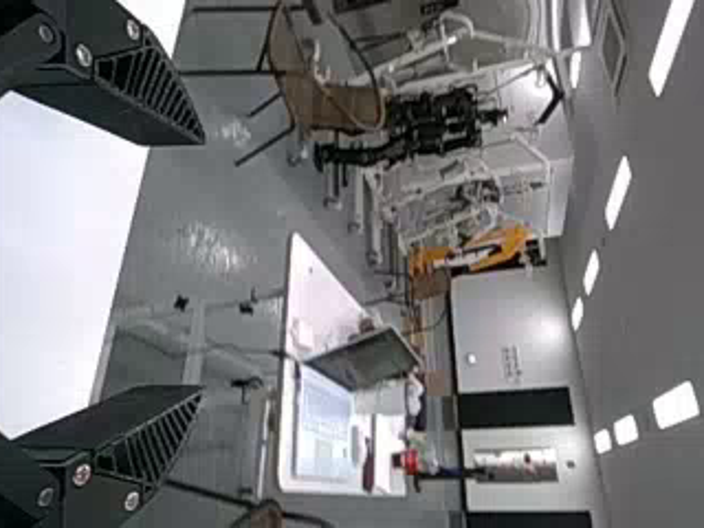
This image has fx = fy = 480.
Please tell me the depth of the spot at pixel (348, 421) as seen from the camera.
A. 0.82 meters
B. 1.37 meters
B

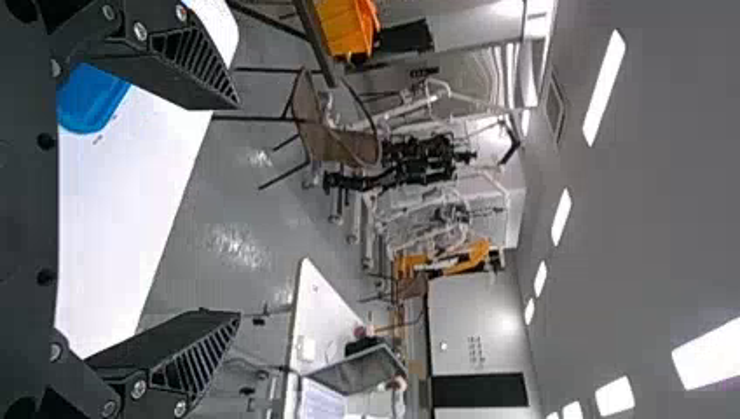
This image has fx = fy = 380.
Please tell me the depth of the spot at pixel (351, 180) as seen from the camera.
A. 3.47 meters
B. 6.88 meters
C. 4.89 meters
A

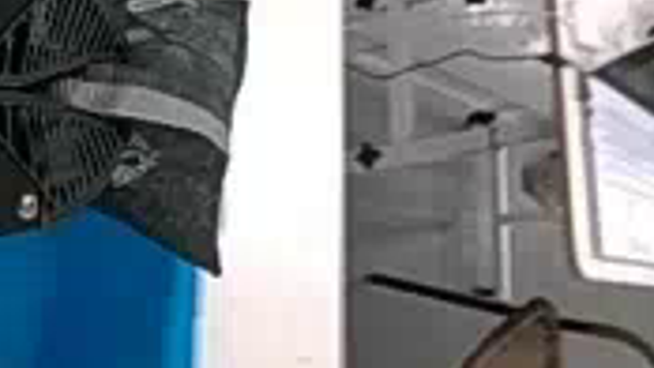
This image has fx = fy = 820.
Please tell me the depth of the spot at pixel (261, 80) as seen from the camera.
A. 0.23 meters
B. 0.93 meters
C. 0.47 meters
C

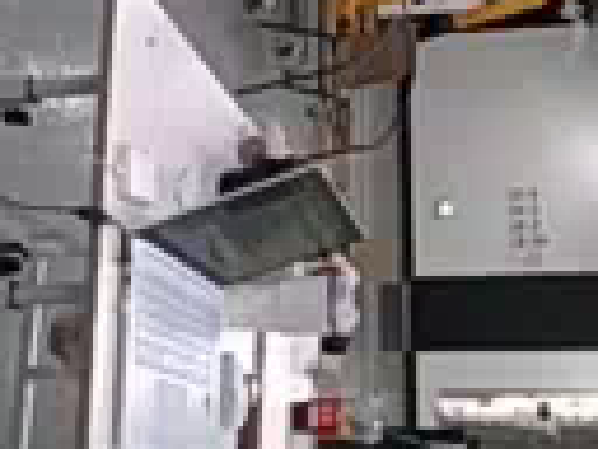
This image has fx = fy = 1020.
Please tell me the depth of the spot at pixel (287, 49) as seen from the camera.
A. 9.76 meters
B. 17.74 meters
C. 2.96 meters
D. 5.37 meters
D

